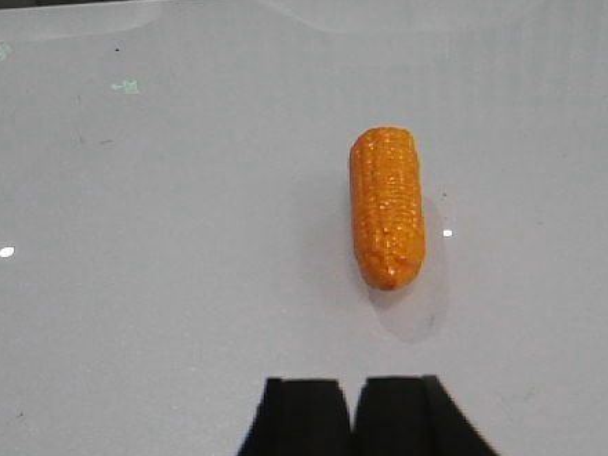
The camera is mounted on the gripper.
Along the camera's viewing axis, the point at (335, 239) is 0.407 metres out.
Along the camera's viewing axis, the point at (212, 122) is 0.561 metres out.
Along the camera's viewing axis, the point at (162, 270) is 0.402 metres out.
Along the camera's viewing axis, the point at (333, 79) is 0.607 metres out.
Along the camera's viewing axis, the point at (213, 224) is 0.437 metres out.
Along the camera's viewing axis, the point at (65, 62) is 0.713 metres out.
